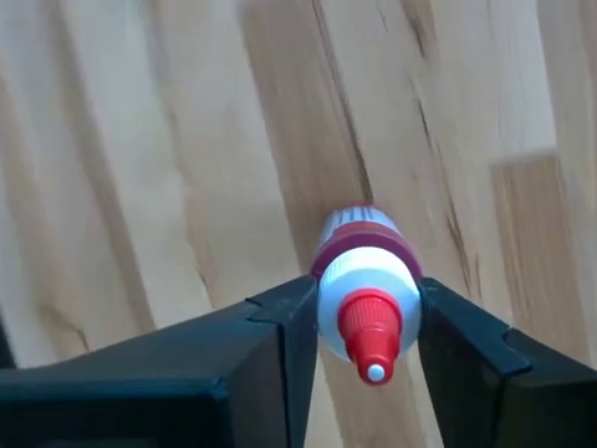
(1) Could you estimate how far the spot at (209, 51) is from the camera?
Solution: Approx. 20.2 cm
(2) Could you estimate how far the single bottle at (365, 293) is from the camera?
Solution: Approx. 9.4 cm
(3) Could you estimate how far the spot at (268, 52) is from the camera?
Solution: Approx. 19.6 cm
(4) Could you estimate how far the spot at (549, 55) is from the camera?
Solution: Approx. 17.0 cm
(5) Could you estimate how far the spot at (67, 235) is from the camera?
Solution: Approx. 23.4 cm
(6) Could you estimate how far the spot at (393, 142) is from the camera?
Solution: Approx. 19.0 cm
